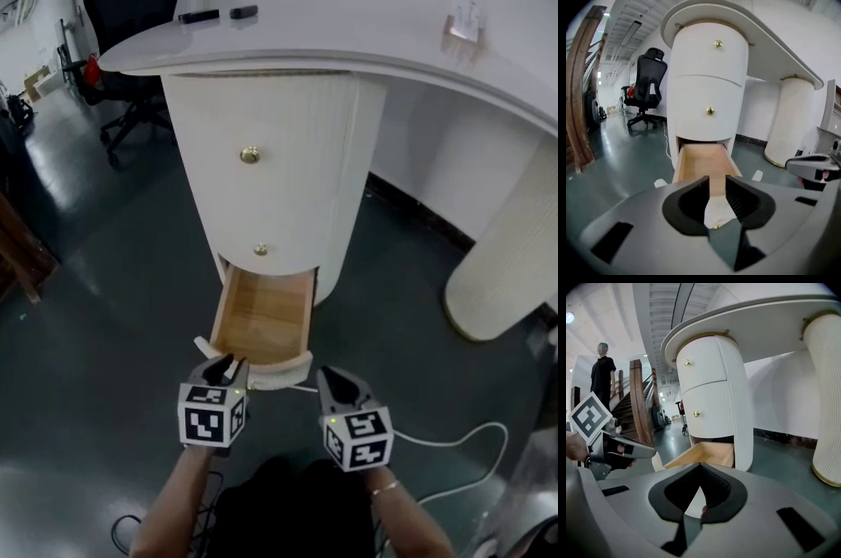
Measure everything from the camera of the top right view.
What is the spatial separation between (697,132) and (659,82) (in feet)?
4.678

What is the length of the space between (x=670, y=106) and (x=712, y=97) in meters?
0.170

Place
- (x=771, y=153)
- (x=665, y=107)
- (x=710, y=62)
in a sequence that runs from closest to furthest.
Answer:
(x=710, y=62) → (x=771, y=153) → (x=665, y=107)

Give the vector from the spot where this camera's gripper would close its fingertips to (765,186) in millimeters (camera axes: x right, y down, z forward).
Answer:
(38, -1, -46)

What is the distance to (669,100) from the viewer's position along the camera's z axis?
299 mm

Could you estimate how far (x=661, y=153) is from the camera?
2.171ft

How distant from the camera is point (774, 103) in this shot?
2.001ft

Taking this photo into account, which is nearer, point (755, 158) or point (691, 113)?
point (691, 113)

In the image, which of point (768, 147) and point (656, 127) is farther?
point (656, 127)

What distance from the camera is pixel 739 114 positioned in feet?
1.124

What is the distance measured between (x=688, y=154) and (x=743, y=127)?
28.60 inches

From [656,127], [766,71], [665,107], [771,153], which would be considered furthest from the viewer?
[665,107]

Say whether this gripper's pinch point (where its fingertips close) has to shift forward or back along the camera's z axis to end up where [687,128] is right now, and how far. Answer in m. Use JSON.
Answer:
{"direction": "forward", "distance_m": 0.190}

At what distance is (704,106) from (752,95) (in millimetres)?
774

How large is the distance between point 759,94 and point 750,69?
31.8 centimetres

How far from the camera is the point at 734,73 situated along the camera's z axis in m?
0.226

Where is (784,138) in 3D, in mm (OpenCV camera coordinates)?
(613, 6, 438)

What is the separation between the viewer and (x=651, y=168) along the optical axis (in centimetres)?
50.7

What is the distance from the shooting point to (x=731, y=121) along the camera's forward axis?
1.029 ft

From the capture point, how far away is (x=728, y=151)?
40.7cm

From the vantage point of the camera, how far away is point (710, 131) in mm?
294

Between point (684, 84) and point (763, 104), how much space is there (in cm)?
84.0

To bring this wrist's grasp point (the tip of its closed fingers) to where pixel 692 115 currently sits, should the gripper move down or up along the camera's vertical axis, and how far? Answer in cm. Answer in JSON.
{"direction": "up", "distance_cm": 12.9}

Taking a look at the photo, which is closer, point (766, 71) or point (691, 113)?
point (691, 113)

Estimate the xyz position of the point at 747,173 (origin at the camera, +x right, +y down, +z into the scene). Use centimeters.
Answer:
(29.9, 25.3, 48.4)

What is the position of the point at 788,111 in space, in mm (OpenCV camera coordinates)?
(617, -203, 390)

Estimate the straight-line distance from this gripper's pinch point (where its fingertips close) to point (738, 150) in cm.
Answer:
72.0
